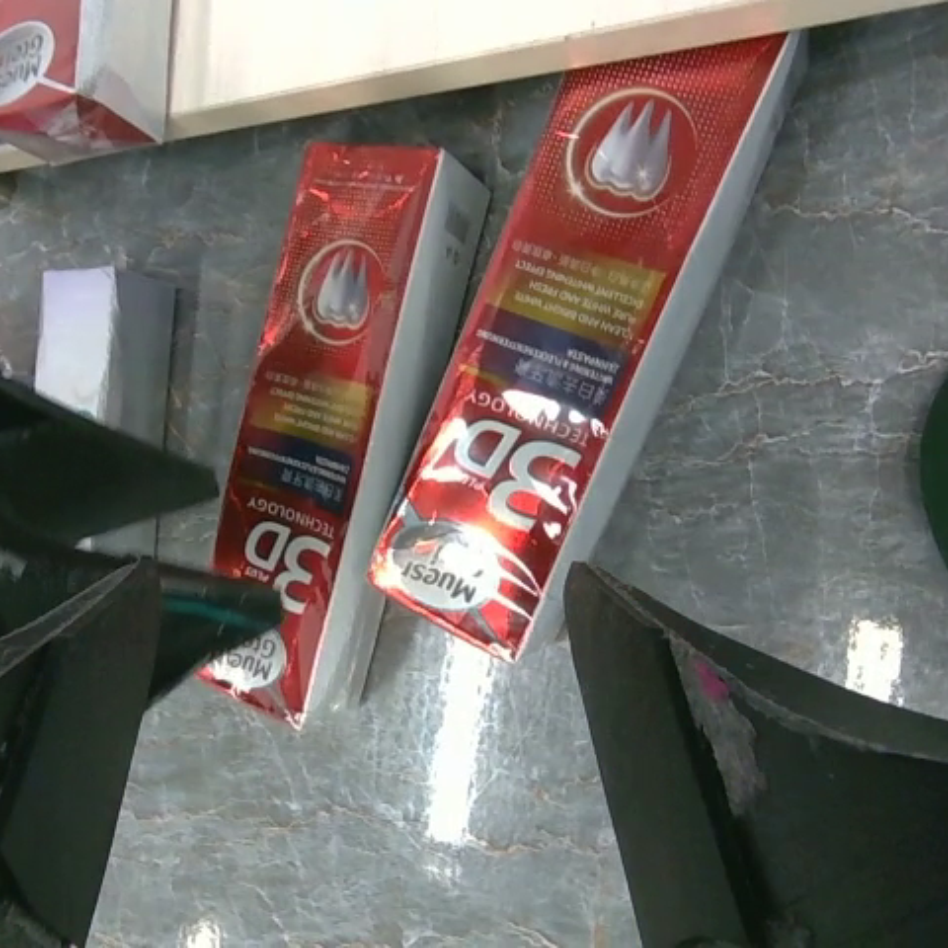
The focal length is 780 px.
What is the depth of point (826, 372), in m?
0.224
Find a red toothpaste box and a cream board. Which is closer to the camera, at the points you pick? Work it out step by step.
Red toothpaste box: pixel (632, 202), depth: about 21.1 cm
Cream board: pixel (253, 60), depth: about 24.6 cm
Depths: 21.1 < 24.6
Closer: red toothpaste box
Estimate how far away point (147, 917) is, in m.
0.338
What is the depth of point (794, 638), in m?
0.225
